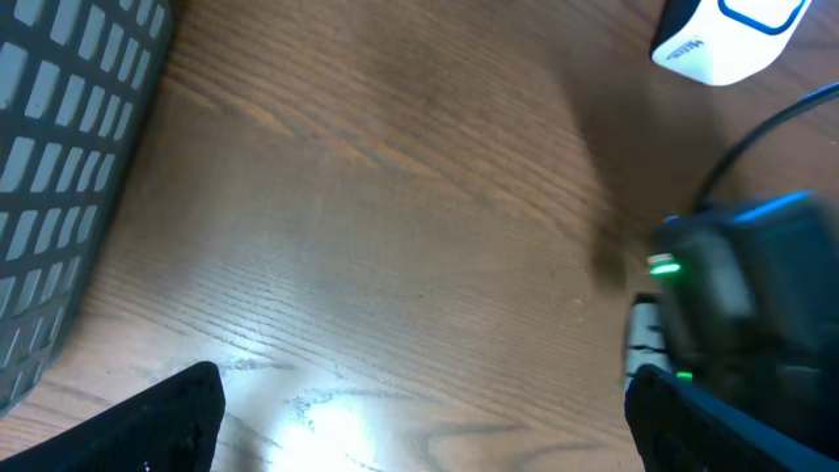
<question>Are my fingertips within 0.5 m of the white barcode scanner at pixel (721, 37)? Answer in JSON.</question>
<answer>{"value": true}</answer>
